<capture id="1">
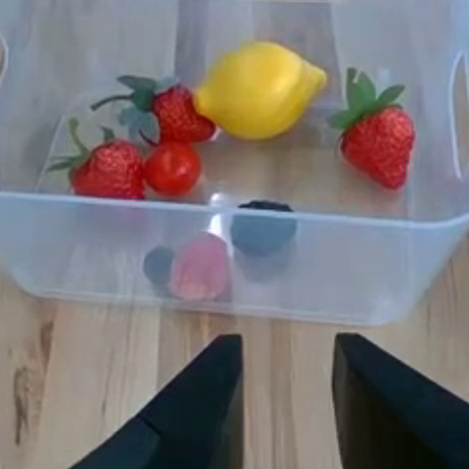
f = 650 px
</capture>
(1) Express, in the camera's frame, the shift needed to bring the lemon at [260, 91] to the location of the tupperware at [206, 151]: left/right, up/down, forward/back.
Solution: 25 millimeters to the left / 19 millimeters down / 38 millimeters forward
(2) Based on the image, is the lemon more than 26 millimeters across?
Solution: Yes
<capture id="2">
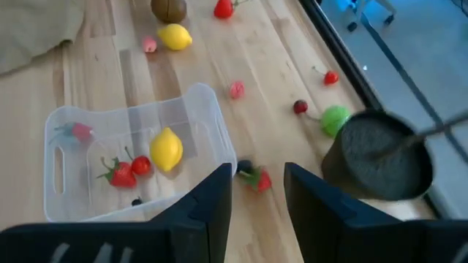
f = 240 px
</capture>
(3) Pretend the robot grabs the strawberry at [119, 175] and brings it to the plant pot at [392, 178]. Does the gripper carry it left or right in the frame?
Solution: Right
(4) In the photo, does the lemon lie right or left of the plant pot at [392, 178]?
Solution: Left
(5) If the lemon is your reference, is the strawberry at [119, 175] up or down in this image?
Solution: Down
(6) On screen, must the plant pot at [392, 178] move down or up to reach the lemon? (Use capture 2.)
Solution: Up
